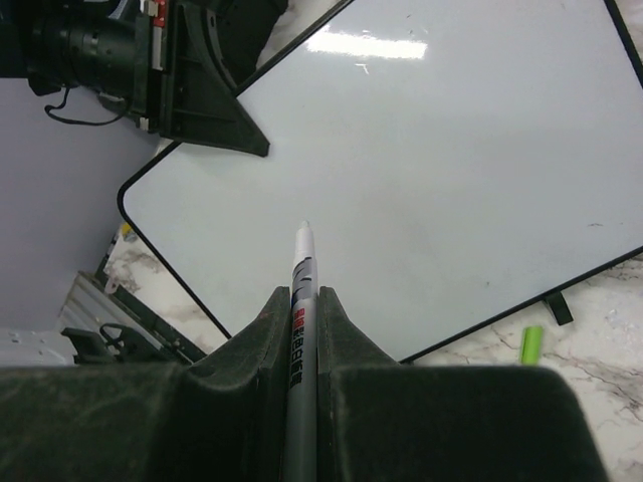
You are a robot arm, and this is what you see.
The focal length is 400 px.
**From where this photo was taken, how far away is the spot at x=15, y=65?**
Roughly 28.2cm.

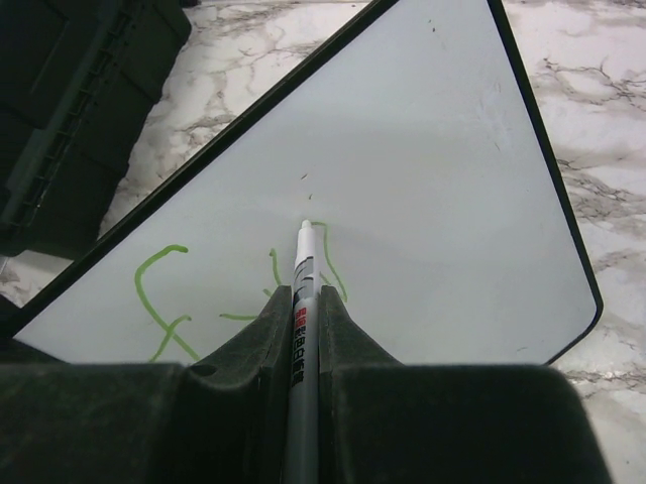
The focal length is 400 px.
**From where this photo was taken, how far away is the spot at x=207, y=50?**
Roughly 57.5cm.

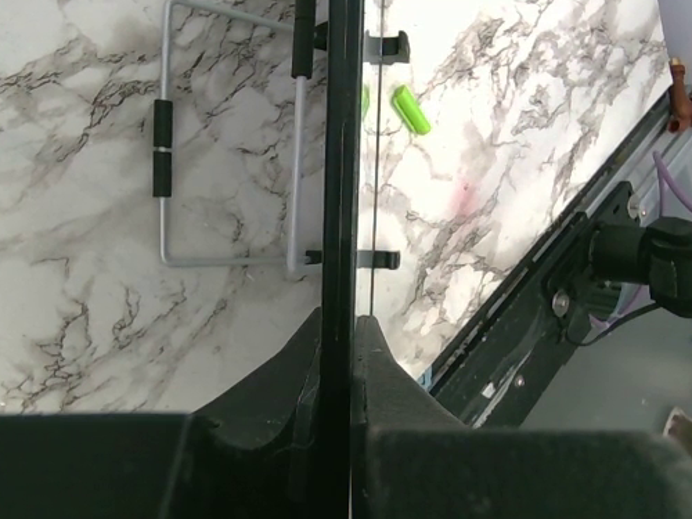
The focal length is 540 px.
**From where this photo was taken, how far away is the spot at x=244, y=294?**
Roughly 35.5cm.

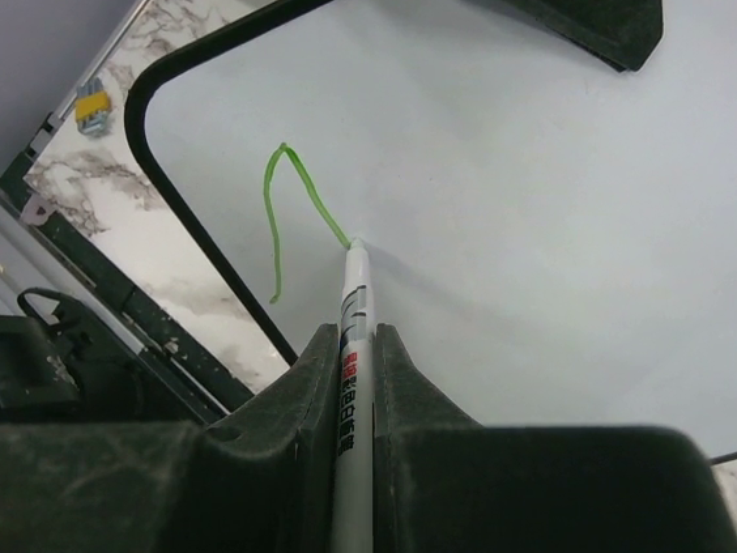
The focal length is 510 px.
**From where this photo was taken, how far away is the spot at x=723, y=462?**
Roughly 29.1cm.

